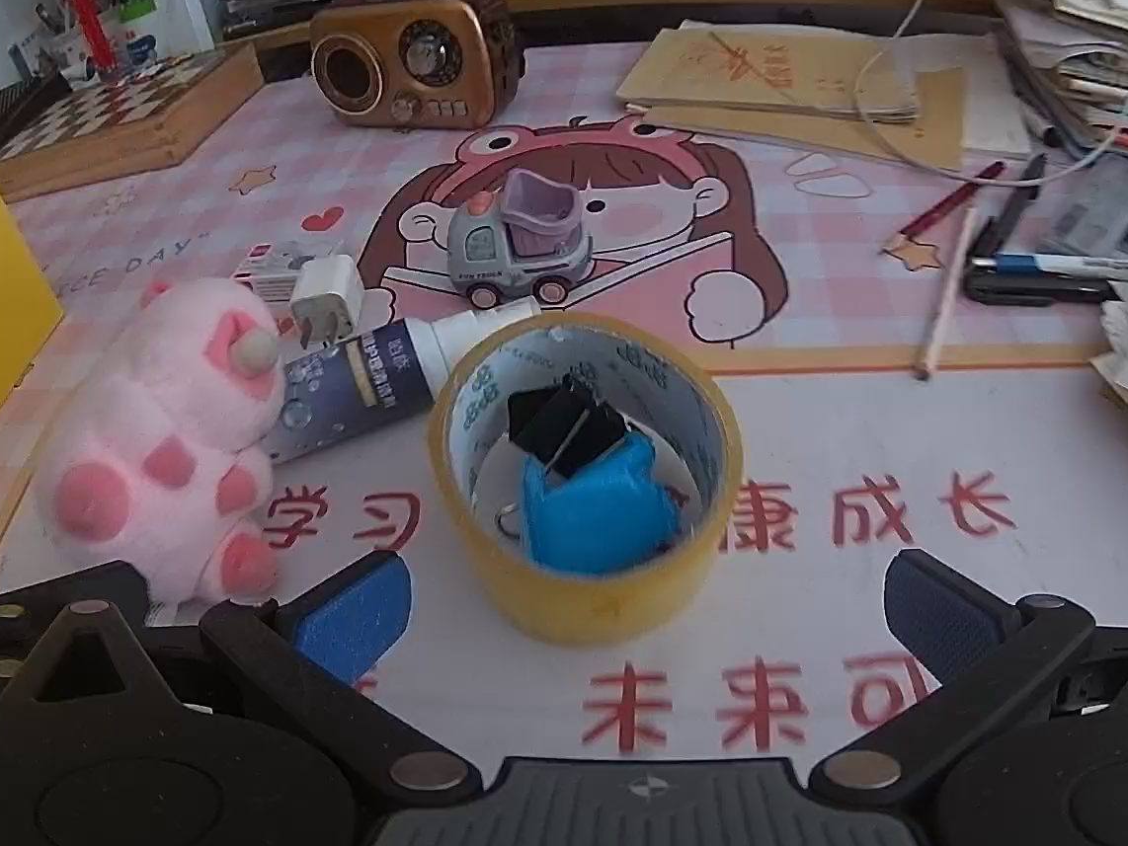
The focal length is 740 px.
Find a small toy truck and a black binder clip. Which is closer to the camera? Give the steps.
Small toy truck: at (520, 245), depth ≈ 29.4 cm
Black binder clip: at (569, 432), depth ≈ 21.7 cm
Compare the depths: 21.7 < 29.4
Closer: black binder clip
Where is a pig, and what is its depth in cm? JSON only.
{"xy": [169, 457], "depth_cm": 17.6}
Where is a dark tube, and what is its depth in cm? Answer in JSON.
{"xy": [366, 388], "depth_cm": 24.9}
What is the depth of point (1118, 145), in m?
0.351
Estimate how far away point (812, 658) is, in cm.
19.5
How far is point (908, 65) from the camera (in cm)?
44.6
